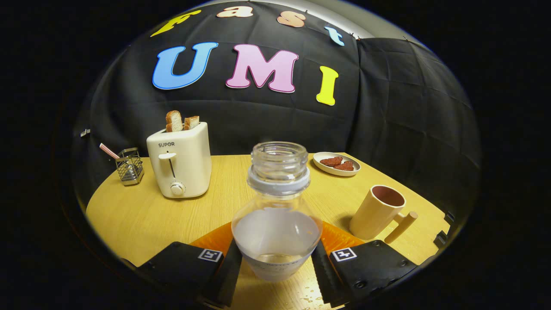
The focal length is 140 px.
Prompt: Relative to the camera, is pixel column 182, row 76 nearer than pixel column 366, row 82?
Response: yes

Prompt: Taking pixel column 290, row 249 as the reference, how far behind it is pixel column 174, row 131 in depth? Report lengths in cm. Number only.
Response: 18.7

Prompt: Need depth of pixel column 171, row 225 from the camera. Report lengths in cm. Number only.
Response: 18.5

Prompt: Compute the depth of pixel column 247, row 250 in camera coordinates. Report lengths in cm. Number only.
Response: 7.7

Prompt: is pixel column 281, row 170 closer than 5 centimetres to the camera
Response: no

